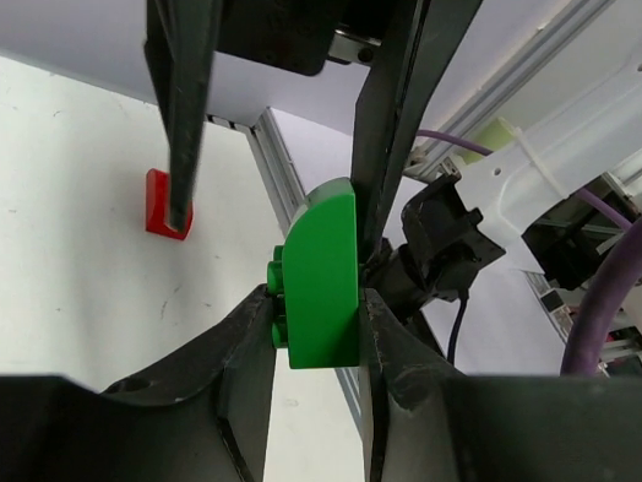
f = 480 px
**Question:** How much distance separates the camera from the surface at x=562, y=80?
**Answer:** 71.3cm

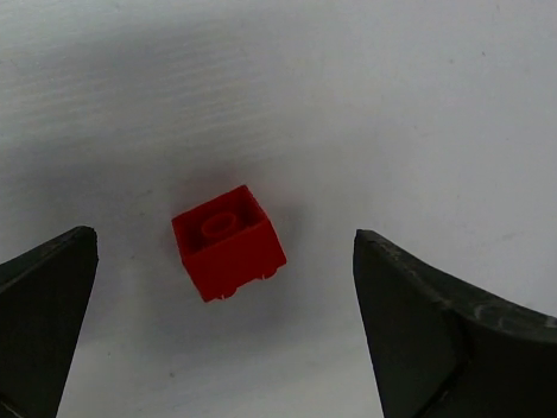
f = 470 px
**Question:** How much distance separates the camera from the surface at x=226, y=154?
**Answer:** 17.2cm

